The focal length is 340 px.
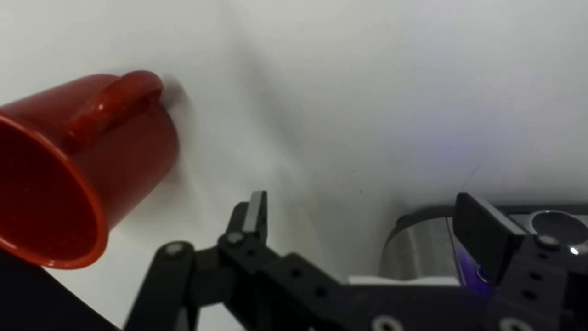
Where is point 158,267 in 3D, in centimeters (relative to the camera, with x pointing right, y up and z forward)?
(-4.0, -2.9, 9.9)

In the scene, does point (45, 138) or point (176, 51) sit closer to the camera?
point (45, 138)

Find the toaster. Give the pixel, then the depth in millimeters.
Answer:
(416, 248), 181 millimeters

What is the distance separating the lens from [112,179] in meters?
0.164

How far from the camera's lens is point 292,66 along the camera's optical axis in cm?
18.0

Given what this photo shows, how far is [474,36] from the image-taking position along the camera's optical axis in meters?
0.154

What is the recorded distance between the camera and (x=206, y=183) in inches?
9.21

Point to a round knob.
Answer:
(557, 228)

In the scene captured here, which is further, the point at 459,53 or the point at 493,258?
the point at 459,53

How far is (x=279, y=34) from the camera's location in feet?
0.570

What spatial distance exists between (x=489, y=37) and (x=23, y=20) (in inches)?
10.28

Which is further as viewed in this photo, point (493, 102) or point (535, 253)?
point (493, 102)

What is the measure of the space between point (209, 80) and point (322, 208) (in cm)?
10.6

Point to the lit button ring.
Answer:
[483, 274]

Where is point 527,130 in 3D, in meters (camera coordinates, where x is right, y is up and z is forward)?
(0.115, 0.018, 0.168)

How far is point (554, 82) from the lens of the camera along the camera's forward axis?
155mm

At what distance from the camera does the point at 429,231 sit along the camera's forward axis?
0.184 meters

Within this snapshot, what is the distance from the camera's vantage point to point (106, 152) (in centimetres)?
16.3

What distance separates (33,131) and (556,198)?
25.3 cm
